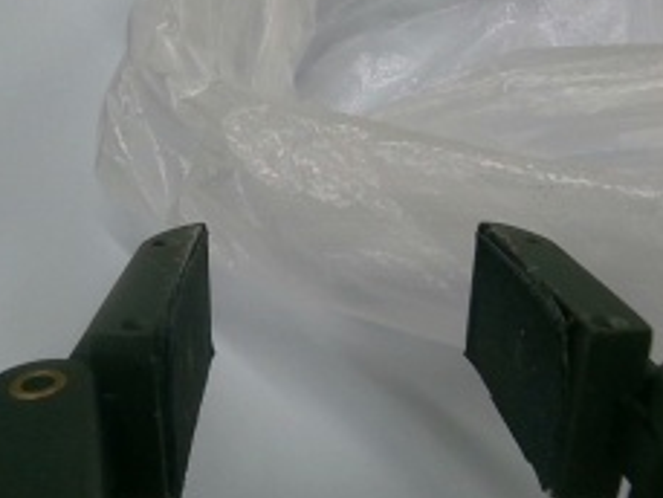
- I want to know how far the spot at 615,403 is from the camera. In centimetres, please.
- 7.3 centimetres
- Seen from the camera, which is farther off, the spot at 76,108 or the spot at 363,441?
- The spot at 76,108
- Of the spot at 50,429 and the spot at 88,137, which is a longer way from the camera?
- The spot at 88,137
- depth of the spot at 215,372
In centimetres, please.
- 15.2 centimetres
